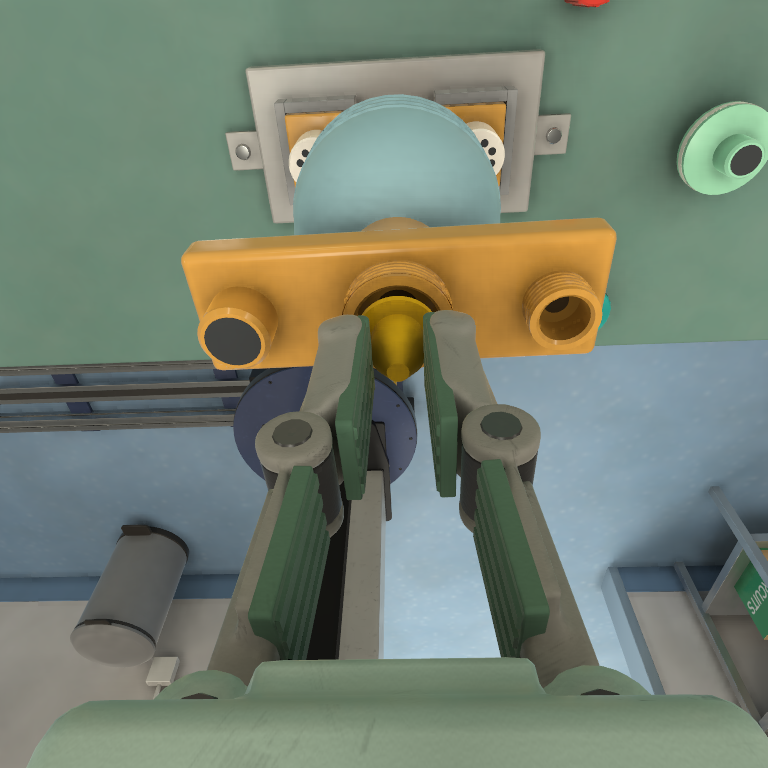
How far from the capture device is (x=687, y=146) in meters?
0.32

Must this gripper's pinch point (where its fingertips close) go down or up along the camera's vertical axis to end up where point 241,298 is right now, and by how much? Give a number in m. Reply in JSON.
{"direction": "up", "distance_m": 0.025}

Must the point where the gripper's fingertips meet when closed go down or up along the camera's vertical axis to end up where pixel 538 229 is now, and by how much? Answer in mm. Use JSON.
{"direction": "up", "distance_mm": 46}

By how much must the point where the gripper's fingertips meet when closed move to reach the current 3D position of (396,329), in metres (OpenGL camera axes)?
(0.000, 0.014, -0.007)

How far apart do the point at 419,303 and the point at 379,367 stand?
0.02 meters

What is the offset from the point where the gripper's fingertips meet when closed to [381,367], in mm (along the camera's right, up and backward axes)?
(-4, 4, -6)

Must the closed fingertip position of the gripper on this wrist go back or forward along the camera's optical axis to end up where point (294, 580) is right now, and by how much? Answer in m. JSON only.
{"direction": "back", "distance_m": 0.053}

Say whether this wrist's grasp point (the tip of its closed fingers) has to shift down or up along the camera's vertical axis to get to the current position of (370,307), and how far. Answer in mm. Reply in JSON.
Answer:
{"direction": "up", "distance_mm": 21}

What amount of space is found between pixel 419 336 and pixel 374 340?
0.01 m

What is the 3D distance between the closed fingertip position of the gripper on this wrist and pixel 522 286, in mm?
57

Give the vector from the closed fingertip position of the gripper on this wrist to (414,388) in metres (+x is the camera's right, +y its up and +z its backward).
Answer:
(0.081, -0.013, -1.322)

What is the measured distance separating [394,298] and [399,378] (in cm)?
2.4

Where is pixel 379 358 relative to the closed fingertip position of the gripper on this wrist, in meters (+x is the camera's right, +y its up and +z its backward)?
(-0.005, 0.006, -0.006)

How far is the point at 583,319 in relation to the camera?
0.16 metres

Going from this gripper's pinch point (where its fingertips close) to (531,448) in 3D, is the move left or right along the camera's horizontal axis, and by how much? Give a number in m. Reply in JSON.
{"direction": "right", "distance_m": 0.023}

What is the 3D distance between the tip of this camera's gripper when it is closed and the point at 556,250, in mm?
65

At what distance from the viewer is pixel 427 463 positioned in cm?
163.4

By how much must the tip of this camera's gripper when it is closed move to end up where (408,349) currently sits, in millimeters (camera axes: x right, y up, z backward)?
(3, 9, -5)

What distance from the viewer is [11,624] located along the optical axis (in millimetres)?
1891

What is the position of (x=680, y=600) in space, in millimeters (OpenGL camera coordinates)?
(1027, -750, -1832)
